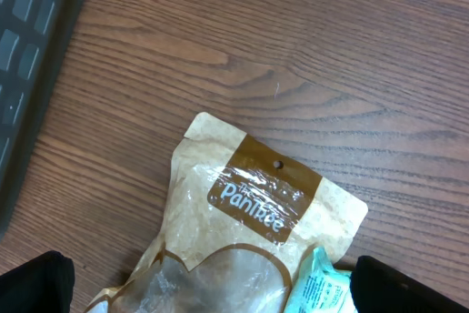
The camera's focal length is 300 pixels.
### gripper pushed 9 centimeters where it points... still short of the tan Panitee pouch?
Yes

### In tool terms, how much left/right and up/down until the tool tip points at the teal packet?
7.8 centimeters to the right; 10.7 centimeters down

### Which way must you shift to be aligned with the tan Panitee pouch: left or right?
Right

